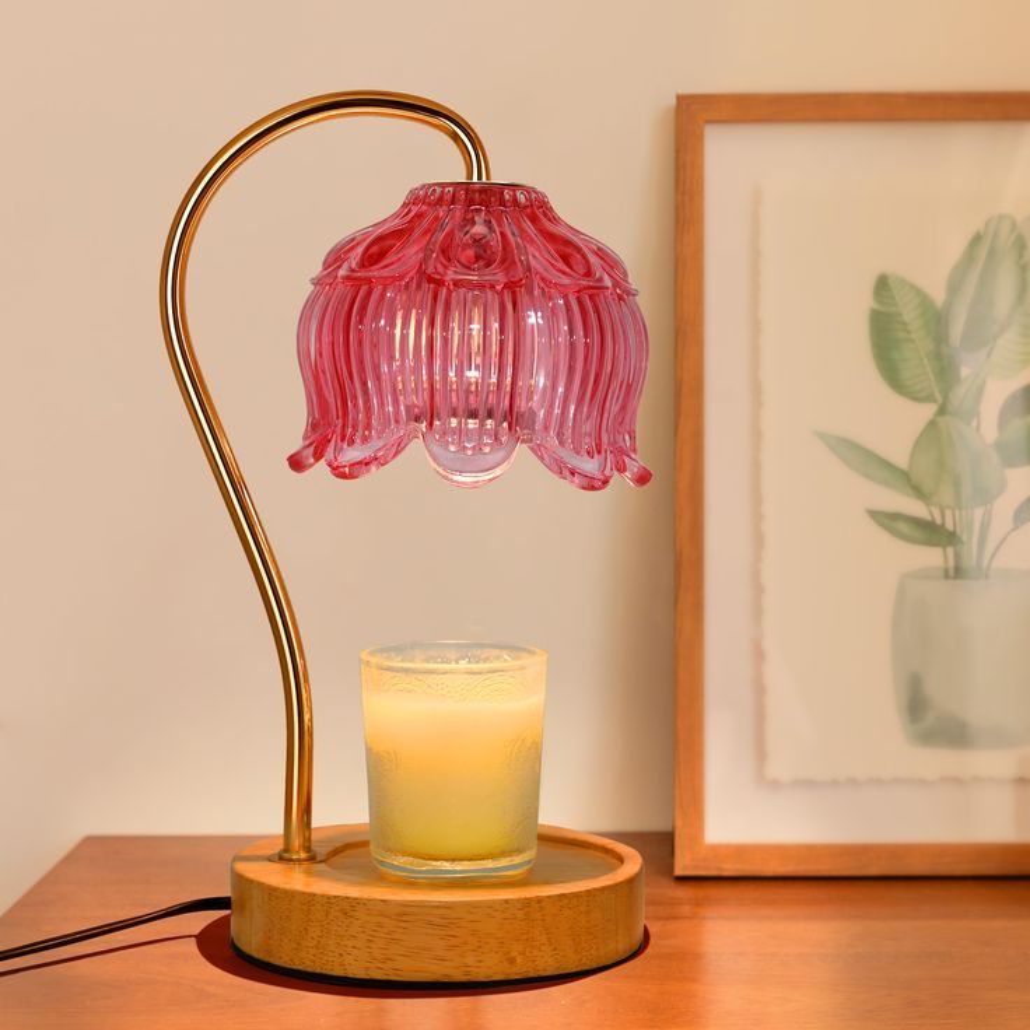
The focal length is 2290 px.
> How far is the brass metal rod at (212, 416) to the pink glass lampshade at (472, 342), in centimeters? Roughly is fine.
12 cm
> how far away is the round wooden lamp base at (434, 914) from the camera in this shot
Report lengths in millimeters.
805 mm
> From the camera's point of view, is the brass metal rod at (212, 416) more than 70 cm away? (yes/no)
yes
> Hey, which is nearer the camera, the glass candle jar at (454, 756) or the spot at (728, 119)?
the glass candle jar at (454, 756)
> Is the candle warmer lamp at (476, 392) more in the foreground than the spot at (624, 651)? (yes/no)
yes
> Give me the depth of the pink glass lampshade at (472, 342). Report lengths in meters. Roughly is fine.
0.78 m
